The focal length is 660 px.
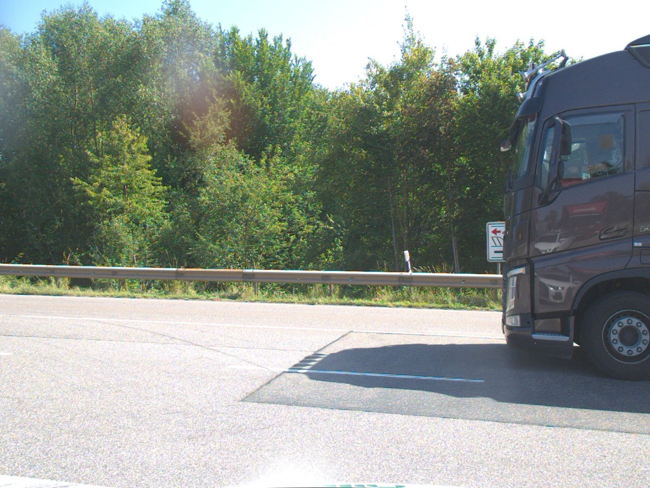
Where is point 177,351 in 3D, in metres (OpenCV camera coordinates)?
(-2.03, 1.41, 9.06)

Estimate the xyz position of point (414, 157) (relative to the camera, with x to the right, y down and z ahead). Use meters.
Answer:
(2.71, -2.49, 19.92)

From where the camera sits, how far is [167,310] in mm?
14107

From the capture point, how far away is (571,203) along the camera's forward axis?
7.65 metres

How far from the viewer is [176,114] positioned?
37747mm

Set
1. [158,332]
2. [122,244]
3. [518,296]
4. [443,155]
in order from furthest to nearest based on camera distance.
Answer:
[122,244] > [443,155] > [158,332] > [518,296]

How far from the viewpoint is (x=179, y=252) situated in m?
25.7

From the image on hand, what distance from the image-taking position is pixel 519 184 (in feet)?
26.2

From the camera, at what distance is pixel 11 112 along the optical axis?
34315 mm

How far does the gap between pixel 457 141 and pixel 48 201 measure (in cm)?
2563

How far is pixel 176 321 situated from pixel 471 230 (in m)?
13.4

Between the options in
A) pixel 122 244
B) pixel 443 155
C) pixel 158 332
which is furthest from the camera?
pixel 122 244

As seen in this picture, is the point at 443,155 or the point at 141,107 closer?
the point at 443,155

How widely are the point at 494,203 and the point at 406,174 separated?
3.07m

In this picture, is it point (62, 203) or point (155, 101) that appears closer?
point (155, 101)

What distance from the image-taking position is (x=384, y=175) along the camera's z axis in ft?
66.6

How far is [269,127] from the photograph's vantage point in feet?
111

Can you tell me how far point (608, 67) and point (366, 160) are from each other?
13.0m

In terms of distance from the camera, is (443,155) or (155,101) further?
(155,101)

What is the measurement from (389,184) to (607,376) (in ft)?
43.5

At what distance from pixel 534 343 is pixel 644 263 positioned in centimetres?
150

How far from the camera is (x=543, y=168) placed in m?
7.73

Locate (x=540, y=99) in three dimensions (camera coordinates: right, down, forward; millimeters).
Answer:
(2585, -1650, 7879)
